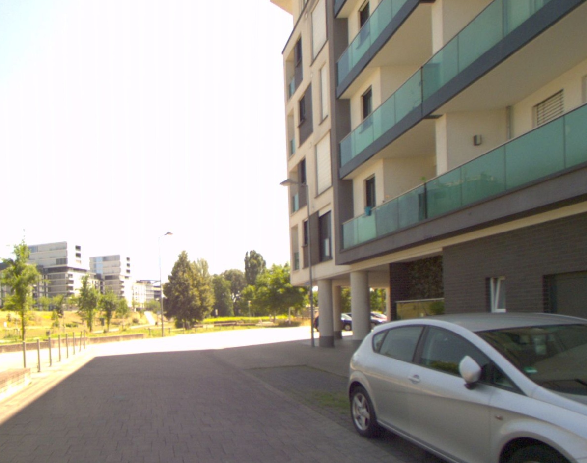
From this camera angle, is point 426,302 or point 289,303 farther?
point 289,303

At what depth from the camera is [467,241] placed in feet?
38.2

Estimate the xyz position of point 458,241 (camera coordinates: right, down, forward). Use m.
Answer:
(3.60, 0.35, 11.94)

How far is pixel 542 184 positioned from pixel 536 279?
1869 mm

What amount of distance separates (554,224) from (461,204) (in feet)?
6.10

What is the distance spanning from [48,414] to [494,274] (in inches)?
373

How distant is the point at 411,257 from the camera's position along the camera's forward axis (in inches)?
540

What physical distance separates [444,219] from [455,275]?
1476 mm

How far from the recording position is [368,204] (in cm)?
1658

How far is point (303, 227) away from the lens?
22414 mm

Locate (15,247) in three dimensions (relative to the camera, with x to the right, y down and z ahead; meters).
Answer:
(-19.14, 0.70, 27.76)

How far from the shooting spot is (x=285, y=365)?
13369 millimetres

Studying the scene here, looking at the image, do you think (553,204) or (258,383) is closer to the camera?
(553,204)

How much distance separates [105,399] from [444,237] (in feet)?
27.4

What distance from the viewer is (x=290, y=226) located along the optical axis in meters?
24.2

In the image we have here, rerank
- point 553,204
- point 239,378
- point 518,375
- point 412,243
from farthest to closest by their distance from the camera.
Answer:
point 412,243 → point 239,378 → point 553,204 → point 518,375

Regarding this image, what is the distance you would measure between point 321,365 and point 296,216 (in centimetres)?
1123

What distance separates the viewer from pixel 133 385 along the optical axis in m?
9.53

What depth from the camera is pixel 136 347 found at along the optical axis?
829 inches

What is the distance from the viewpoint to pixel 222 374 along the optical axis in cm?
1181

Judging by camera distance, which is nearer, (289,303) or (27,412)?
(27,412)

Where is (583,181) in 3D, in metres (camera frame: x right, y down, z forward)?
(4.20, -0.62, 8.52)

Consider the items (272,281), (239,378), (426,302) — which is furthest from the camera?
(272,281)
